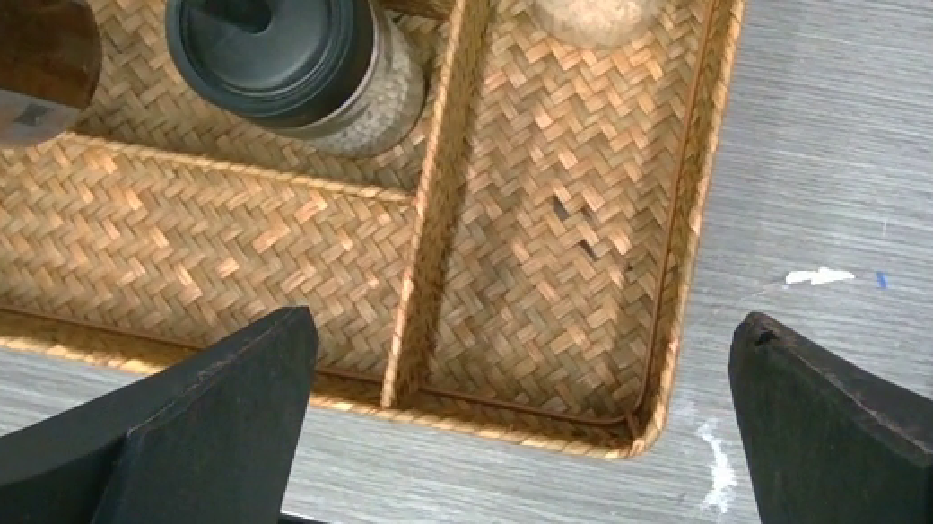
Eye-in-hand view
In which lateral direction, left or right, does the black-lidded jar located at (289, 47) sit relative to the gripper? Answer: left
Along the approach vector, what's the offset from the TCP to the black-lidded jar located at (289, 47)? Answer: 11.5 cm
